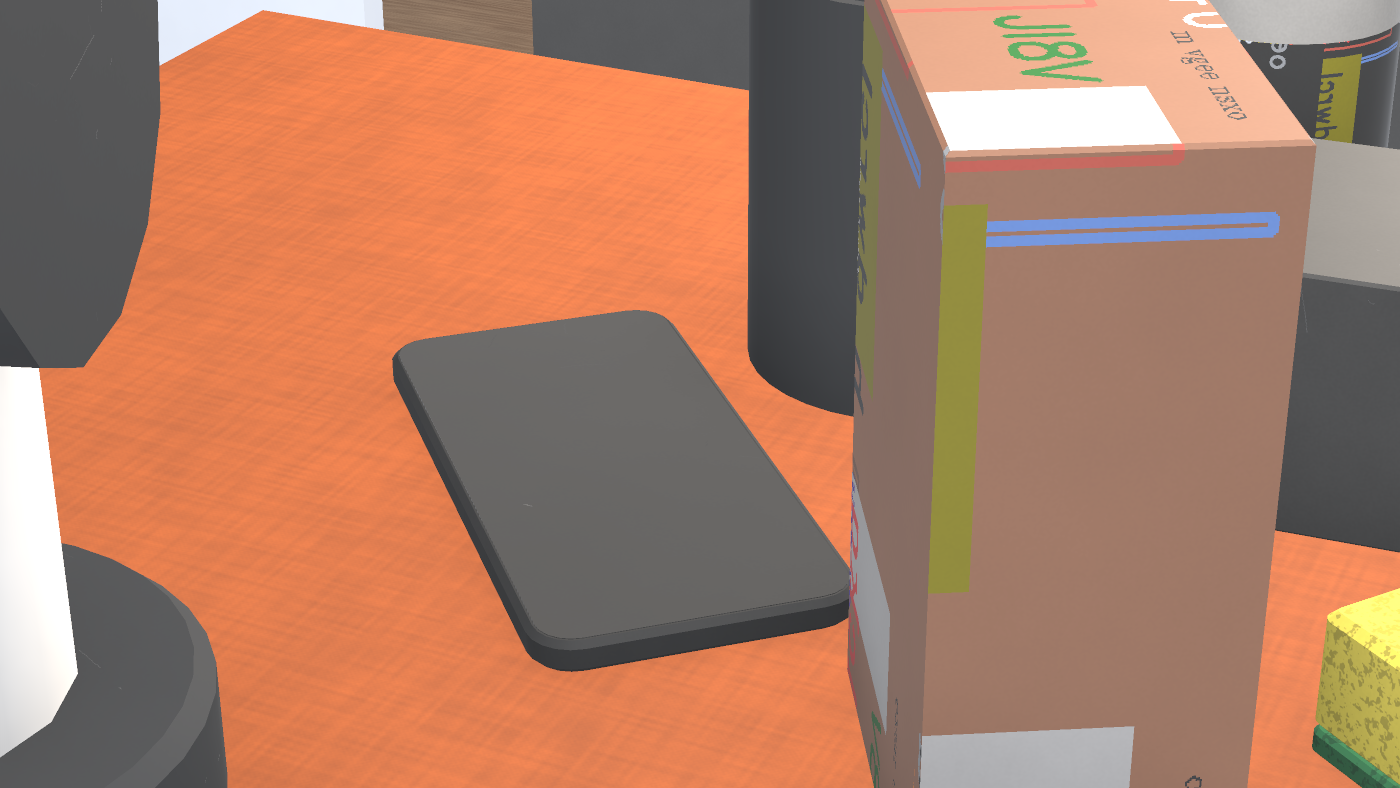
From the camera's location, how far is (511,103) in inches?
35.28

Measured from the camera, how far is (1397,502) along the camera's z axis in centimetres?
62.9

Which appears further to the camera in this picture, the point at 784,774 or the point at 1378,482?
the point at 1378,482

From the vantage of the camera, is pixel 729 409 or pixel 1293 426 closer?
pixel 1293 426

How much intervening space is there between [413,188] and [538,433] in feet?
0.598

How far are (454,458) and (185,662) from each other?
141 mm

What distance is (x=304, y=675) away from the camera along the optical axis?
59.1cm

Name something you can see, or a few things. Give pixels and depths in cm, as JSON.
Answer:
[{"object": "phone", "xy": [616, 492], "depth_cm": 64.6}]

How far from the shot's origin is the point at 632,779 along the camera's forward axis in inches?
21.88

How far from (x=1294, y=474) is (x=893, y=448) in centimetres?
16.8

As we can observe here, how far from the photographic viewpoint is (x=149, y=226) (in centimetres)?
80.7

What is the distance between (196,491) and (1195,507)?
288mm

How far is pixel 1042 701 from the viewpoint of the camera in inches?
18.87

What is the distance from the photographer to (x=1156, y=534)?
0.465 meters

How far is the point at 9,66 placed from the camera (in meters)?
0.430

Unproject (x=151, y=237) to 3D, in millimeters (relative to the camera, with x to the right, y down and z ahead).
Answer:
(-162, -46, 800)

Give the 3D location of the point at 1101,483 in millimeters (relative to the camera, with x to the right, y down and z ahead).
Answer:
(68, 15, 460)

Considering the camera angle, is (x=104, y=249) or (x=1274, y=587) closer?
(x=104, y=249)
